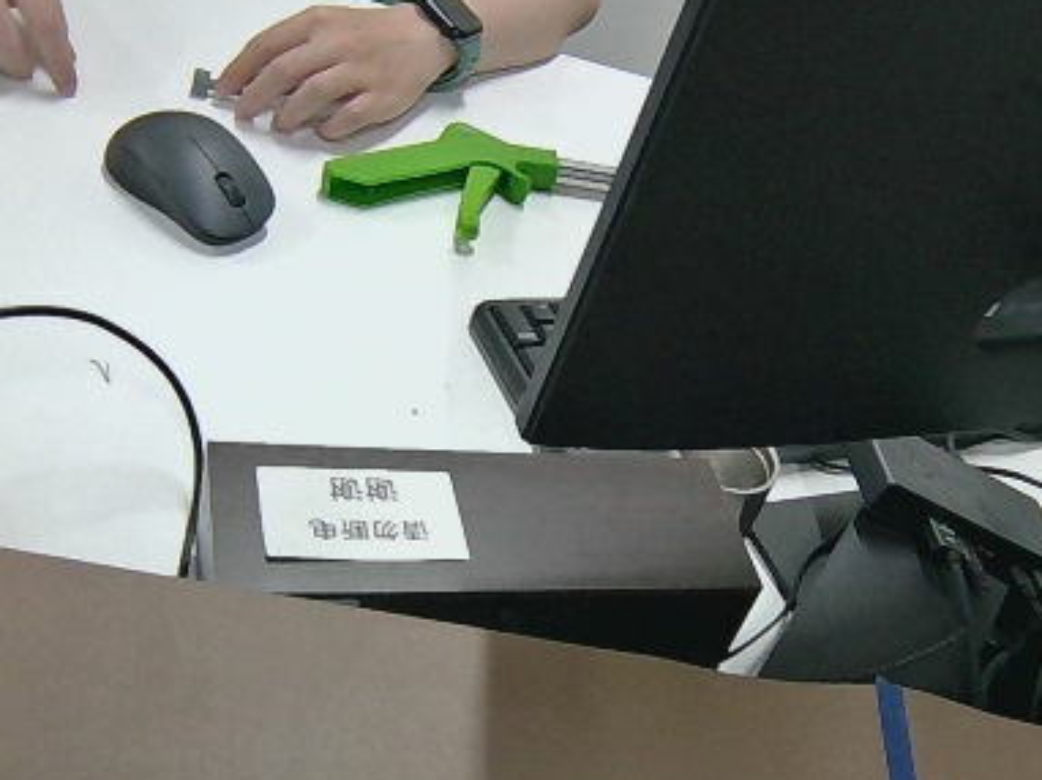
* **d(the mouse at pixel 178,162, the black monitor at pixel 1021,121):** 0.477 m
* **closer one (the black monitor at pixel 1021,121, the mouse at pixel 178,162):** The black monitor
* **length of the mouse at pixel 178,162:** 0.096 m
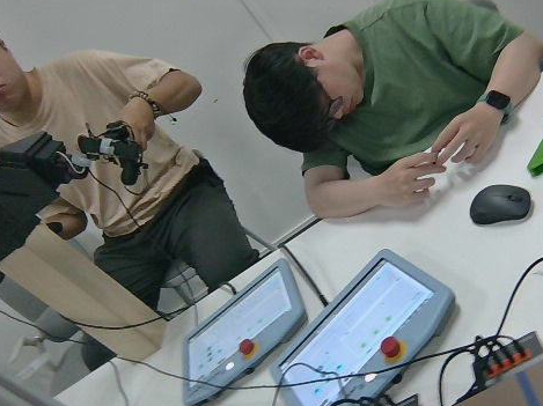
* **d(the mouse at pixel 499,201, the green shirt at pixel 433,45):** 0.463 m
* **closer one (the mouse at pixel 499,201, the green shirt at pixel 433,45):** The mouse
